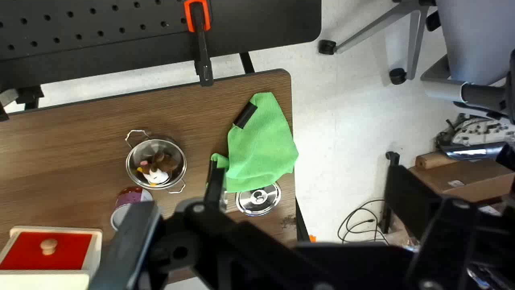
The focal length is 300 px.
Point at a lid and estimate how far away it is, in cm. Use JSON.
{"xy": [258, 199], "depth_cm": 61.2}
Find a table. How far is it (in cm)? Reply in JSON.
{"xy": [60, 161], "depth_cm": 49.5}
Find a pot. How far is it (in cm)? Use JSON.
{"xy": [141, 152], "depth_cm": 50.6}
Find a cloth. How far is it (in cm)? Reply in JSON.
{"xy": [263, 146], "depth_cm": 53.1}
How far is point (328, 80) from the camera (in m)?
1.34
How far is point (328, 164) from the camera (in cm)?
156.3
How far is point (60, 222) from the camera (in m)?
0.54
